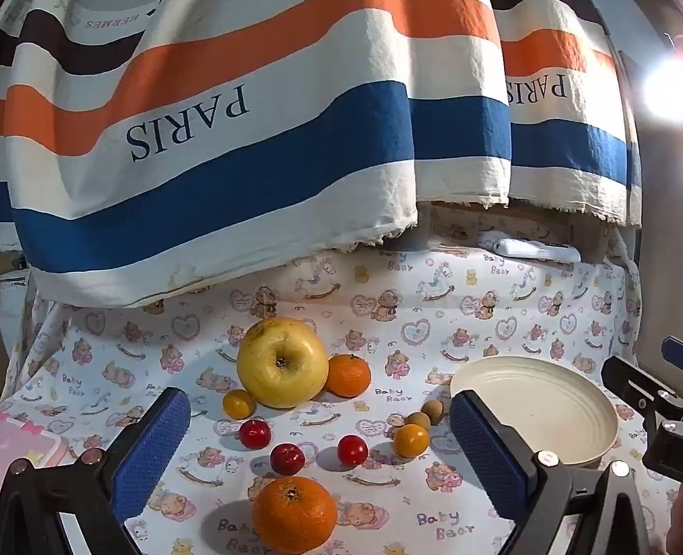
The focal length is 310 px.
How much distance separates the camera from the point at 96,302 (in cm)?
21.7

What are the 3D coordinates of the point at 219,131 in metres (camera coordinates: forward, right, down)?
(0.241, -0.107, -0.133)

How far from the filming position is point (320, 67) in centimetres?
21.5

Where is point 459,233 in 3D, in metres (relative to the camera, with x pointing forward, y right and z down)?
(0.436, 0.177, -0.068)

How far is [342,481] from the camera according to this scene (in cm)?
19.2

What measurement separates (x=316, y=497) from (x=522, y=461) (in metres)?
0.126

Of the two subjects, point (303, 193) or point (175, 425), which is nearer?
point (175, 425)

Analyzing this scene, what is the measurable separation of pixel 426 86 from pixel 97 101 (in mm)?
344

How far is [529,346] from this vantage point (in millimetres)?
372

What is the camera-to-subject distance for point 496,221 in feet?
1.539

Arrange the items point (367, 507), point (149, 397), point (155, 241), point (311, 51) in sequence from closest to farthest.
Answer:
point (367, 507) < point (311, 51) < point (155, 241) < point (149, 397)

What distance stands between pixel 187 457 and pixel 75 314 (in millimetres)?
255

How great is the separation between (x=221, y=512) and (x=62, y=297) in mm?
245

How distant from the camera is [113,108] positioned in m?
0.201

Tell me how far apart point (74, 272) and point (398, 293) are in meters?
0.331

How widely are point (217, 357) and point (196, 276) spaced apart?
0.120 m

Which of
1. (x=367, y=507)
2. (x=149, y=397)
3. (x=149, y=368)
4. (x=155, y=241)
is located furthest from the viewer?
(x=149, y=368)

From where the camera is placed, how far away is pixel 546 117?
0.987ft

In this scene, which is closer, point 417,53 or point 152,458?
point 152,458

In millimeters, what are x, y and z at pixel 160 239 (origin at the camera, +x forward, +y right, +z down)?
(242, -161, -37)

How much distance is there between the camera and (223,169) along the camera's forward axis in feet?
0.800

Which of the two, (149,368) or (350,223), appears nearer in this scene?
(350,223)

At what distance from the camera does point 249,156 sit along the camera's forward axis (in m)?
0.243
